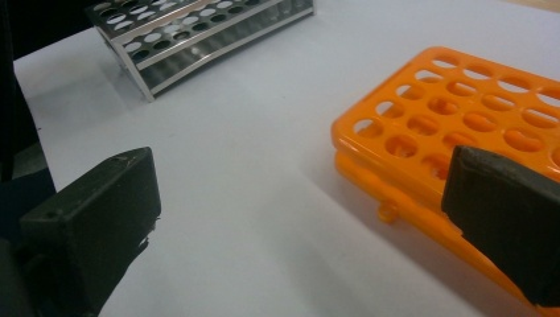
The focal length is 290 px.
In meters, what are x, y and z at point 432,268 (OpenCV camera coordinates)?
(0.088, 0.064, 0.165)

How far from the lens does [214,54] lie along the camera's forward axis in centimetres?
32.2

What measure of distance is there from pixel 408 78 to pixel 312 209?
113mm

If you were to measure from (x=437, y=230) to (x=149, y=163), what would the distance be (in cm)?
14.8

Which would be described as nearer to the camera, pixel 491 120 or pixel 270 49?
pixel 491 120

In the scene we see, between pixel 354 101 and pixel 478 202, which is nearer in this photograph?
pixel 478 202

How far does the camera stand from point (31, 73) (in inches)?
15.33

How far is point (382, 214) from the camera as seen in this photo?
0.173 m

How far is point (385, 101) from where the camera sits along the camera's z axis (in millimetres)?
190

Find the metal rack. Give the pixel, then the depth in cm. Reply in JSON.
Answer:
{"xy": [192, 36], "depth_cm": 29.7}

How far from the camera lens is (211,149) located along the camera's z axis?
0.250 meters

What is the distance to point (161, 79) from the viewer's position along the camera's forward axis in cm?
30.4

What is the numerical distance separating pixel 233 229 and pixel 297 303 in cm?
6.5

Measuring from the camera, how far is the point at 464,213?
0.259 ft

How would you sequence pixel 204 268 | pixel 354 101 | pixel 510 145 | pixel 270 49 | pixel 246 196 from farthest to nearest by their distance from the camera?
pixel 270 49 > pixel 354 101 > pixel 246 196 > pixel 204 268 > pixel 510 145

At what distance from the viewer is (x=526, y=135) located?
0.509 feet

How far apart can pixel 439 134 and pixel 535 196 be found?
0.111 metres

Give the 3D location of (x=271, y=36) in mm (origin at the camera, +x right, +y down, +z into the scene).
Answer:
(-10, -153, 359)

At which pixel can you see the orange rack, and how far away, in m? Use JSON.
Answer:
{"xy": [462, 112], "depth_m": 0.171}
